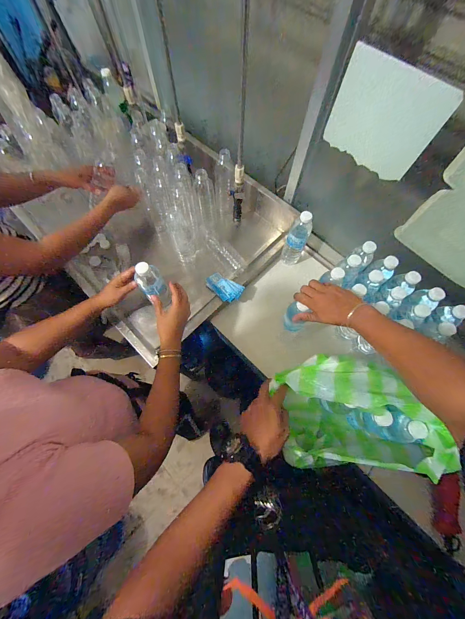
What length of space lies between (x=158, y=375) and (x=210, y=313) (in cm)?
24.6

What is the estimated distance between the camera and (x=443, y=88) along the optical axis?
1.220ft

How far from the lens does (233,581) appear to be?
25.3 centimetres

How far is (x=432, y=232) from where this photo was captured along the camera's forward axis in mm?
539

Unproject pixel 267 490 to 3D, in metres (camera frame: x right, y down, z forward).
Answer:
(0.053, 0.278, 0.368)

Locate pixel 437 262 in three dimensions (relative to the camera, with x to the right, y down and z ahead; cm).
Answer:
(49.1, -11.4, 57.5)

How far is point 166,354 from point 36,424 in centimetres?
24.7

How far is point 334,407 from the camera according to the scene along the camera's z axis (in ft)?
1.802

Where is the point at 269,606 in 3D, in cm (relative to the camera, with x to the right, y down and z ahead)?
(3.5, 28.5, 23.0)

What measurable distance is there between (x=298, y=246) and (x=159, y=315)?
0.442 metres

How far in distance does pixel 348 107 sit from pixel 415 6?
0.256 metres

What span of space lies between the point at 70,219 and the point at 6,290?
0.360 m

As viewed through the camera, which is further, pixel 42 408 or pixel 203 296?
pixel 203 296

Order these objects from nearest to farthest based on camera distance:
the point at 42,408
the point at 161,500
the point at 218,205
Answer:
1. the point at 42,408
2. the point at 218,205
3. the point at 161,500

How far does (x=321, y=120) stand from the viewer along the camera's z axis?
1.756 feet

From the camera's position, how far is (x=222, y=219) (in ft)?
2.800

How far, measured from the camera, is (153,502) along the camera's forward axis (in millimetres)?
1143

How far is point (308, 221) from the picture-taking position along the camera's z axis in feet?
2.120

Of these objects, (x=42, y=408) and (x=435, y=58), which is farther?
(x=435, y=58)

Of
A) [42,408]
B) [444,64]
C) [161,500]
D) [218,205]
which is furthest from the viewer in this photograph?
[161,500]

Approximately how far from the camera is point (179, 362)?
0.555 m

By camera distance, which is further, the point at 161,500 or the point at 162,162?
the point at 161,500

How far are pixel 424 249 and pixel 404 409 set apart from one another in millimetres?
374
